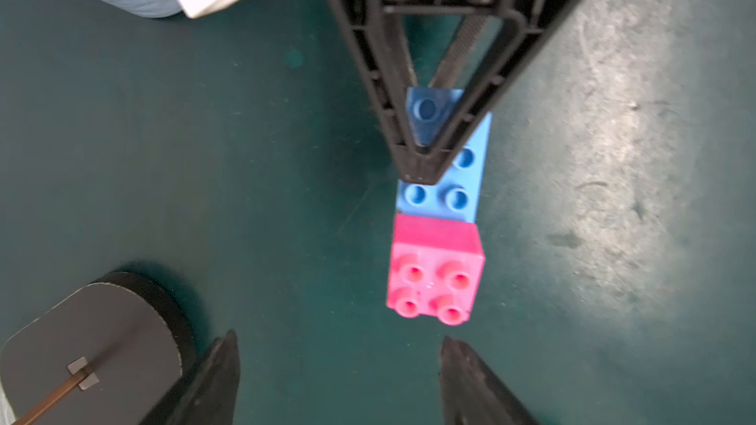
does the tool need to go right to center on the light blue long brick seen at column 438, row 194 Yep.
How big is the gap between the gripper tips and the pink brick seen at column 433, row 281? 4.2 cm.
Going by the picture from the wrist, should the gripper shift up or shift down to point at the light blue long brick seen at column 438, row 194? Up.
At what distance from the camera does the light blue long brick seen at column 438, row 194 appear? 12.9 cm.
